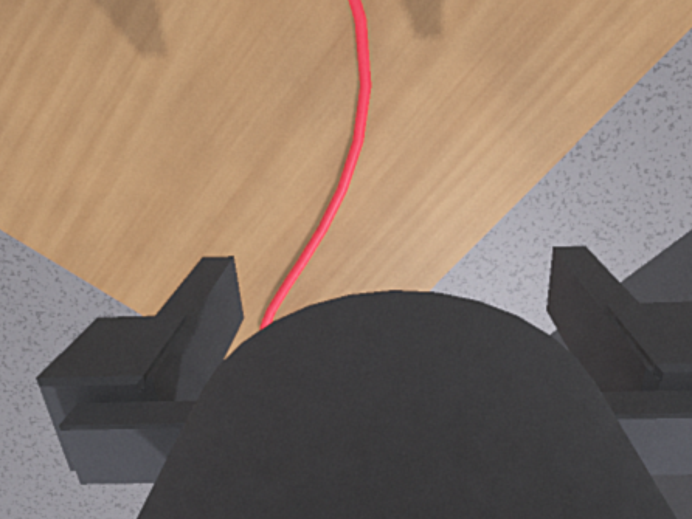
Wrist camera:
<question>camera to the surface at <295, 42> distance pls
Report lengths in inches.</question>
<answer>7.1in</answer>
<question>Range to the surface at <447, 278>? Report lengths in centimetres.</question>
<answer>22.5cm</answer>
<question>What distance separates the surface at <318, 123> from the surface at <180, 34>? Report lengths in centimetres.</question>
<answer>6.1cm</answer>
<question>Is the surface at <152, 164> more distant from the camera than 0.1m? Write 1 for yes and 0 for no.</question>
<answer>1</answer>
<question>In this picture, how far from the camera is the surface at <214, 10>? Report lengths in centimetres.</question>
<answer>17.8cm</answer>
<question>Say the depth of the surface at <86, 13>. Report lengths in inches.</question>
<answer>7.1in</answer>
